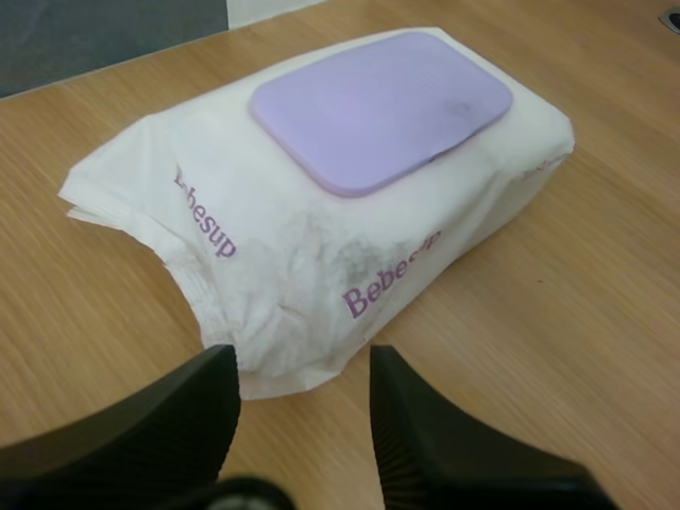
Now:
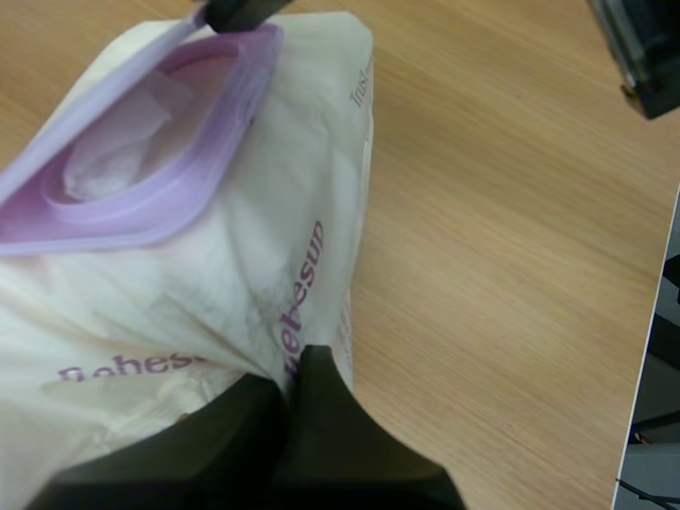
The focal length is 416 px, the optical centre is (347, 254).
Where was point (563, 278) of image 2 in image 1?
out of view
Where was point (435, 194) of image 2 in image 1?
[619, 279]
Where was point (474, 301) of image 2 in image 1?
[661, 394]
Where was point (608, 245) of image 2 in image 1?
out of view
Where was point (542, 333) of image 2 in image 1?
out of view
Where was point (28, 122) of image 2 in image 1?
hidden
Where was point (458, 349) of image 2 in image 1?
[646, 440]
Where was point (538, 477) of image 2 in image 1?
out of view
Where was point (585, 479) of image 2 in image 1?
out of view
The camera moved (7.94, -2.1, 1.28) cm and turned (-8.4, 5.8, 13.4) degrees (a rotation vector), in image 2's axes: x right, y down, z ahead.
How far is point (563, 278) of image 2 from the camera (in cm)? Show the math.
In image 1: out of view, so can't triangulate
Depth by eye ≈ 23.0 cm
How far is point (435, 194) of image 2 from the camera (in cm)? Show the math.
In image 1: (619, 279)
Lens distortion: small
With the camera's turn undone = (619, 279) rotated by (8.4, -5.8, -13.4) degrees = (557, 162)
Disparity in x = 557 - 435 = 122 px
Pixels from centre = 557 - 347 = 210 px
Depth = (focal length × move right - pixels from centre × move ahead) / disparity = (416 × 7.94 - 210 × 1.28) / 122 = (3303.04 - 268.8) / 122 = 3034.24 / 122 = 24.9 cm
